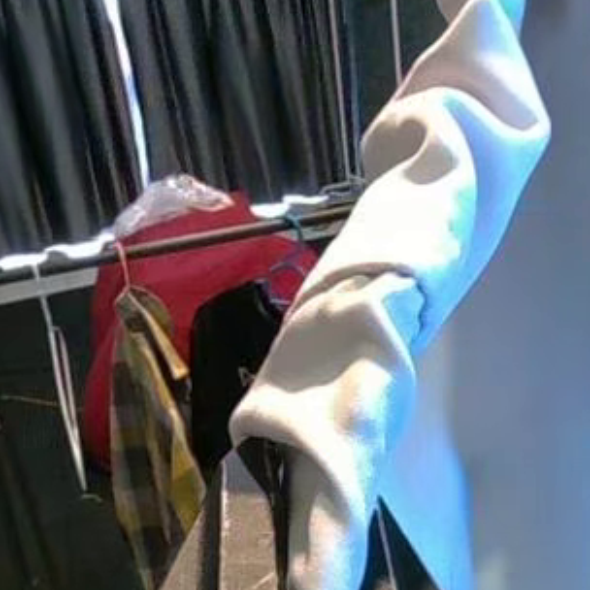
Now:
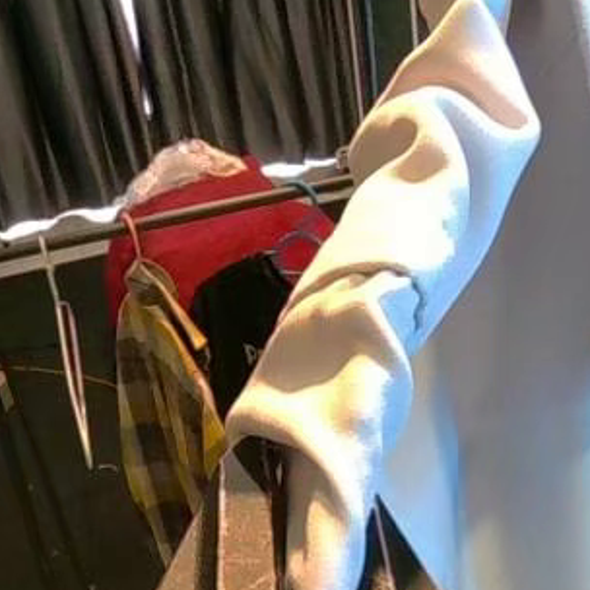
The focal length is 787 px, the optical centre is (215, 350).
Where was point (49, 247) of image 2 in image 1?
[43, 273]
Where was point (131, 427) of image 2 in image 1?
[120, 450]
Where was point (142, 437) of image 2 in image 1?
[130, 461]
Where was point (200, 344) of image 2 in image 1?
[181, 374]
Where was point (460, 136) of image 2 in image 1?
moved
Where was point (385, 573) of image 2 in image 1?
on the gripper
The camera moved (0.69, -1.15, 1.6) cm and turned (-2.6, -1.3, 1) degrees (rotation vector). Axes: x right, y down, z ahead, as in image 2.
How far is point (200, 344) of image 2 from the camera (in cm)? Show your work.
Match in image 1: (181, 374)
Lens distortion: small
With the camera's turn undone = (181, 374) rotated by (2.6, 1.3, -1) degrees = (199, 339)
Disparity in y = 339 - 344 = -5 px, too small to triangulate
Estimated depth: about 99.3 cm
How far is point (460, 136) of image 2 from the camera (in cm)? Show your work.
Match in image 1: it moved, so can't triangulate
Estimated depth: about 11.2 cm
